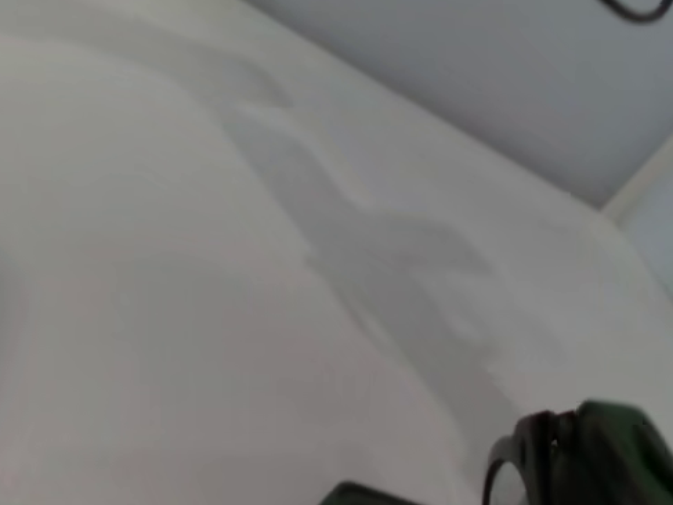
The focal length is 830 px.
the point at (451,114) depth (from camera): 60.6 centimeters
distance from camera to the point at (406,129): 54.9 centimeters
distance from camera to the point at (89,395): 22.6 centimeters
